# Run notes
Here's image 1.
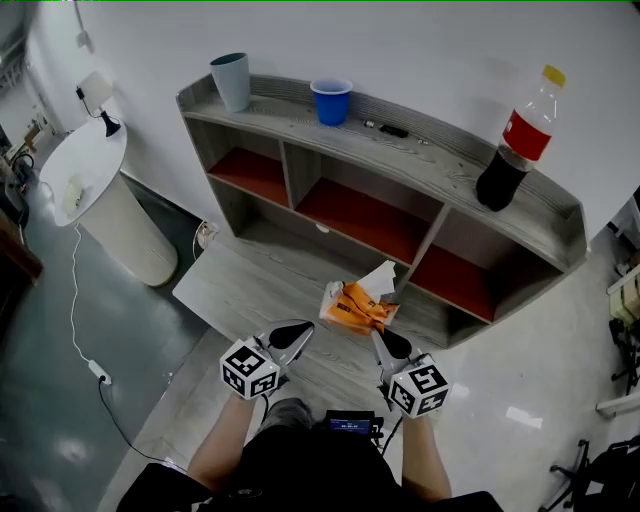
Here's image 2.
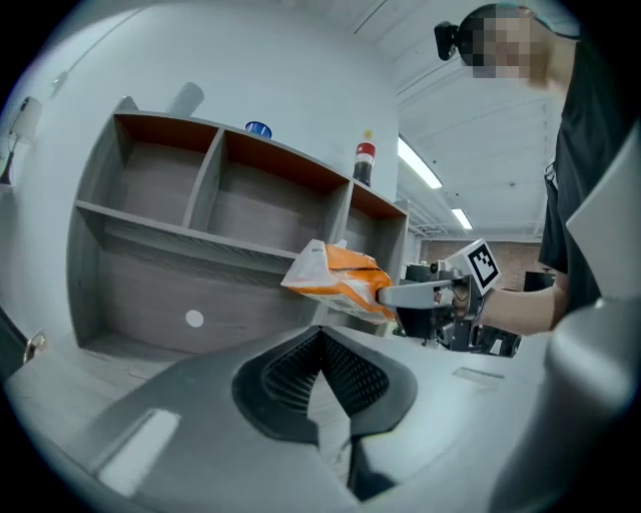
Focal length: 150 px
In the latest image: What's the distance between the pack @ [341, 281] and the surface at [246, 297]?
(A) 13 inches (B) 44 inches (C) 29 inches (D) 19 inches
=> A
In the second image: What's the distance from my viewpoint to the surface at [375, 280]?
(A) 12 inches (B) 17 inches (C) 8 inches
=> C
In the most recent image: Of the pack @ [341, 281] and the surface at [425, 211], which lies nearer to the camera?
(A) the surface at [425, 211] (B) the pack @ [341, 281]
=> B
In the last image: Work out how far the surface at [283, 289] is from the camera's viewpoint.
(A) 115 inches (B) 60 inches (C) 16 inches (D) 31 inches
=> C
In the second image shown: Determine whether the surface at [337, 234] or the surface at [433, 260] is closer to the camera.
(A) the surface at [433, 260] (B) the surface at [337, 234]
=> B
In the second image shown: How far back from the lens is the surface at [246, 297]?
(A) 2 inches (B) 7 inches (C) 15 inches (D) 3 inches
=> C
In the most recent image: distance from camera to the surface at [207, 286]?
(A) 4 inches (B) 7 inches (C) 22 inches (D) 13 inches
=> D
